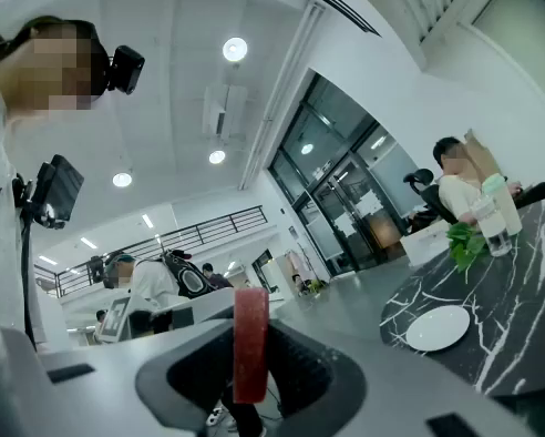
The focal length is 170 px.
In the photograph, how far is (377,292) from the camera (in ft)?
7.450

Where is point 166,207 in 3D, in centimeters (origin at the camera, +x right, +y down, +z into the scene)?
(-357.1, -42.9, 502.3)

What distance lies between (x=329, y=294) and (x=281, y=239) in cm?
244.7

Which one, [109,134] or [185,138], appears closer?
[109,134]

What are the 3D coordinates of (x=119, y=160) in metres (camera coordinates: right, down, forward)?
(-3.781, -1.602, 3.128)

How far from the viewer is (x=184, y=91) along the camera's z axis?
2960 millimetres

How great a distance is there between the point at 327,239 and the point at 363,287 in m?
1.874

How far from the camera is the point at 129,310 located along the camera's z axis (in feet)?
0.430

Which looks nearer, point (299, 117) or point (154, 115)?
point (154, 115)

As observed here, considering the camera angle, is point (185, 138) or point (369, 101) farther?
point (185, 138)

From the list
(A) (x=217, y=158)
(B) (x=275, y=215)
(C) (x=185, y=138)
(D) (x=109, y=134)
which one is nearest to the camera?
(D) (x=109, y=134)

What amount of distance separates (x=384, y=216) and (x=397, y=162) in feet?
3.638

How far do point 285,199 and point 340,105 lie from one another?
9.546 ft

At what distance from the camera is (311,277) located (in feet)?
15.170

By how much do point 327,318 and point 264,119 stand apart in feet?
15.397

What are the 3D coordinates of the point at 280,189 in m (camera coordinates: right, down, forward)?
(0.273, -0.942, 5.383)

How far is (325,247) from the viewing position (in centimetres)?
462.8

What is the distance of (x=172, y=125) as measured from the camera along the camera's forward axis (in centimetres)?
341.4

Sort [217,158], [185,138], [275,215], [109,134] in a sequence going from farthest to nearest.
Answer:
[275,215]
[217,158]
[185,138]
[109,134]

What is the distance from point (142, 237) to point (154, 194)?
58.48 inches

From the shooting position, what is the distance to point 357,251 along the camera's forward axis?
154.02 inches

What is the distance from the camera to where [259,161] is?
17.489 ft

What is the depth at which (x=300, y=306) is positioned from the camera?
3708mm
